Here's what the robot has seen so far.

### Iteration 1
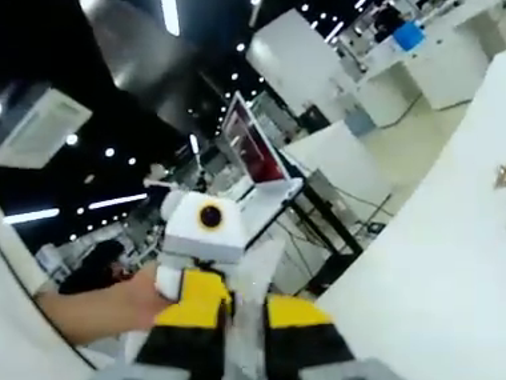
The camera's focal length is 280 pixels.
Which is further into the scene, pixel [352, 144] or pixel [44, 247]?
Pixel [44, 247] is deeper.

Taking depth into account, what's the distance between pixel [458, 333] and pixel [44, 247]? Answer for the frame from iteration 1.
19.2 ft or so.


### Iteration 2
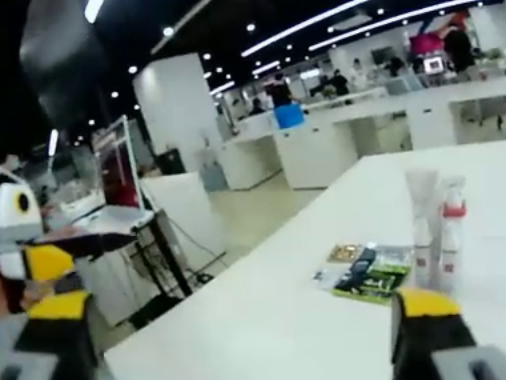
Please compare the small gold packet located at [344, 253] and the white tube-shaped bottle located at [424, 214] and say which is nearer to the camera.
The closer one is the white tube-shaped bottle.

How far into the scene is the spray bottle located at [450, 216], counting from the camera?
The spray bottle located at [450, 216] sits about 1.0 ft away.

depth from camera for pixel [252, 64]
Looks like 17.0 ft.

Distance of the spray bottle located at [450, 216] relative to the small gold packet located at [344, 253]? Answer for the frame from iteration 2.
Just about 0.9 ft.

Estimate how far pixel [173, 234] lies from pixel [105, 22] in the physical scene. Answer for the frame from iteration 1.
I'd say 1.9 ft.

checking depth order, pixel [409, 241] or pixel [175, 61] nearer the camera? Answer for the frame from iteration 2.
Pixel [409, 241] is the nearer one.

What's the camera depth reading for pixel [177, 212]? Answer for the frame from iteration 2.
It's roughly 6.7 ft from the lens.

